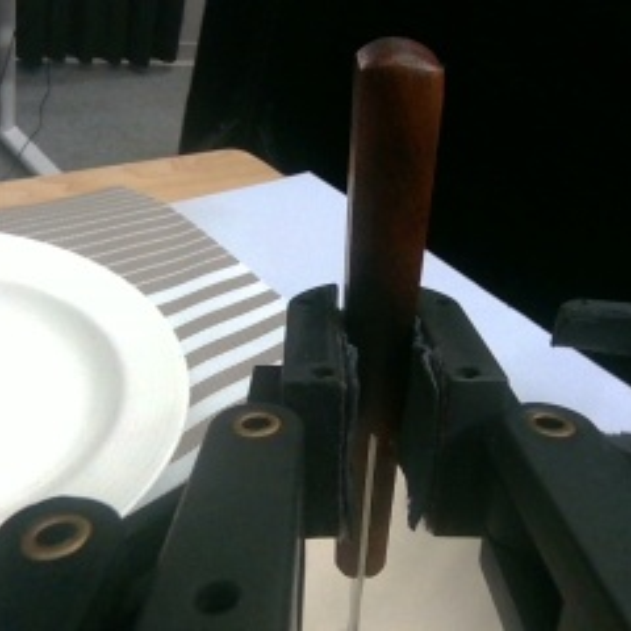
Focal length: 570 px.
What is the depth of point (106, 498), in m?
0.229
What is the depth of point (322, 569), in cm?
26.7
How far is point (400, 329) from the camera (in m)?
0.088
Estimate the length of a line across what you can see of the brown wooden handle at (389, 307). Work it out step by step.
True span ≈ 1.1 cm
Edge pixels: (344, 303), (415, 310)
Span in pixels = √((415 - 344)² + (310 - 303)²) = 71 px
